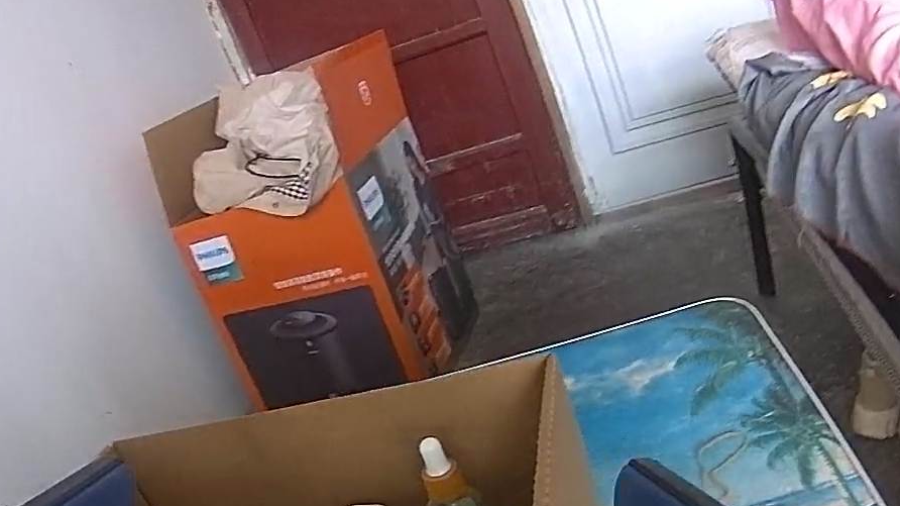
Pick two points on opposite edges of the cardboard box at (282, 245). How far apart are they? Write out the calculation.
Actual span: about 56.6 cm
Opposite edges: (192, 276), (433, 194)
Span in the image = sqrt((433 - 192)^2 + (276 - 194)^2) = 255 px
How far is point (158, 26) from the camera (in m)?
1.816
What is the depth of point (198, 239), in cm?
151.1
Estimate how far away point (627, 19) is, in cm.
183.7
